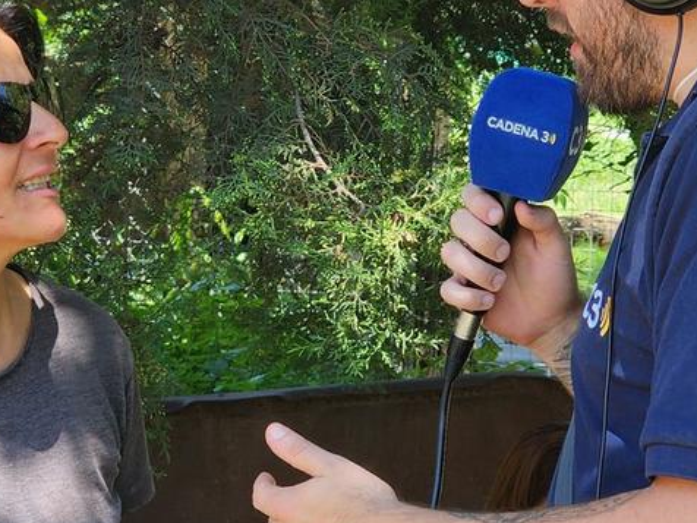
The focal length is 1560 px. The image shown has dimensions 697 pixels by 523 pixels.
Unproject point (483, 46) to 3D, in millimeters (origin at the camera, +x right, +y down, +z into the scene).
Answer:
(355, -564, 4048)

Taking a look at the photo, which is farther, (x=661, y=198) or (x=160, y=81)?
(x=160, y=81)

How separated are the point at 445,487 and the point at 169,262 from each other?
1.75 m

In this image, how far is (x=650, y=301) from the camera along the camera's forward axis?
1.67 m

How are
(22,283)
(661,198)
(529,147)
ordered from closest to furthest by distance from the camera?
(661,198) < (529,147) < (22,283)

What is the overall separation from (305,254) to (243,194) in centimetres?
17

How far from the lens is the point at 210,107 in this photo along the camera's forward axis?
10.2ft

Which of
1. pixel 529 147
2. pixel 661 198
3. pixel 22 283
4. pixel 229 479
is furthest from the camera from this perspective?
pixel 229 479

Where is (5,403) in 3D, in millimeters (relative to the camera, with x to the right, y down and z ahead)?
(-570, 235, 2606)

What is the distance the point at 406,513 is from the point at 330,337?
4.26 feet

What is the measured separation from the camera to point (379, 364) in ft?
10.7

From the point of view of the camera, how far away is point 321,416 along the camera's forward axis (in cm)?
434

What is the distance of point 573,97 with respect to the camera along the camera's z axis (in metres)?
2.11

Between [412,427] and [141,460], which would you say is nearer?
[141,460]

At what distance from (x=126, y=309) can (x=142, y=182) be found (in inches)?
10.7

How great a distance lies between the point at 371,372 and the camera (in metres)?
3.23

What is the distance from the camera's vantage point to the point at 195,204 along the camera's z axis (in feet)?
10.5

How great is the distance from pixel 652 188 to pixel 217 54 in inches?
61.1

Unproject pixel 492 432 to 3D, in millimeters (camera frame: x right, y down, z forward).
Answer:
(430, 509, 4658)

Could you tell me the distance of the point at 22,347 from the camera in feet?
8.83

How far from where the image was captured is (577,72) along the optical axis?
6.68ft

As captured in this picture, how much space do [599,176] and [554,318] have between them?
224 cm

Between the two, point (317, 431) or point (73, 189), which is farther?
point (317, 431)
